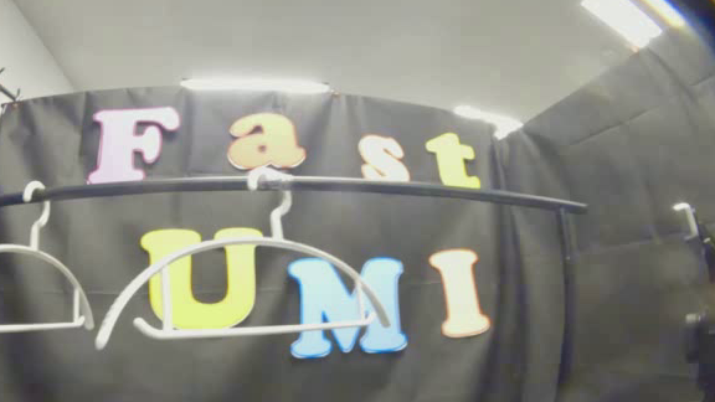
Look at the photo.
| the spot at pixel (293,279) range from camera (inches) | 42.5 |
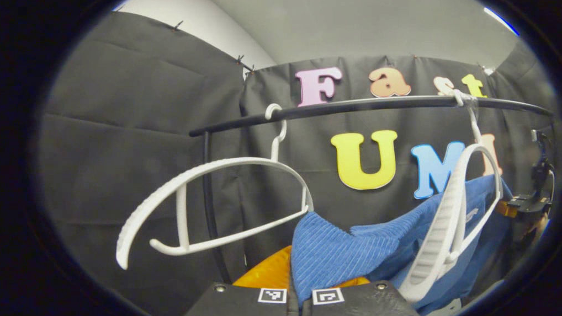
| the spot at pixel (282,196) range from camera (inches) | 32.7 |
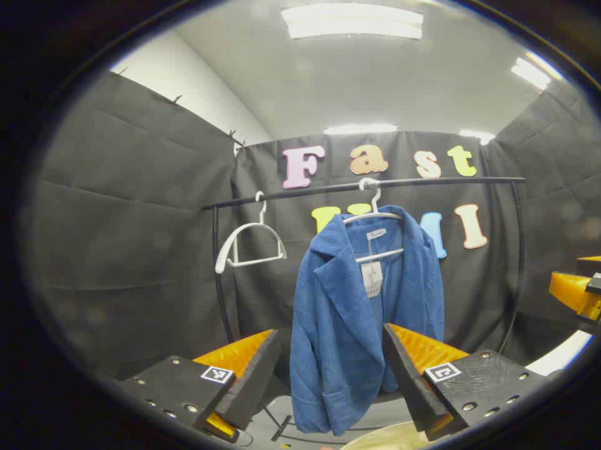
| the black rail at (430,181) range from camera (inches) | 16.7 |
